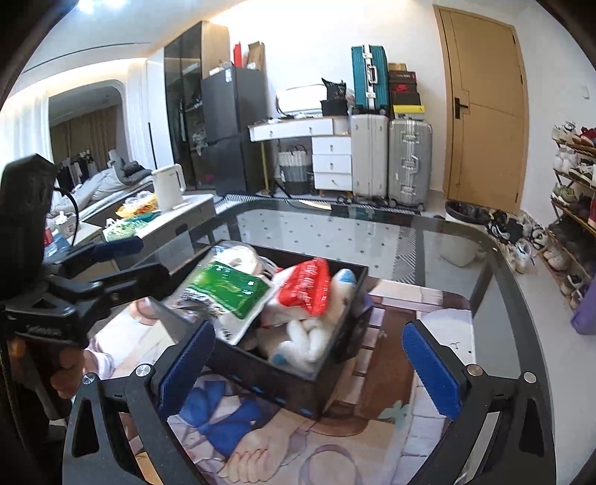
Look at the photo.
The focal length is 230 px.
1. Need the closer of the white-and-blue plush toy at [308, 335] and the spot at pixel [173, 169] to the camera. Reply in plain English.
The white-and-blue plush toy at [308, 335] is in front.
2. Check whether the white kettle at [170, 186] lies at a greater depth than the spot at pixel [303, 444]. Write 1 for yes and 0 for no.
1
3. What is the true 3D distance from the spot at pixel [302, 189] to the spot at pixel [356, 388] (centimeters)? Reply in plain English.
About 208.0cm apart.
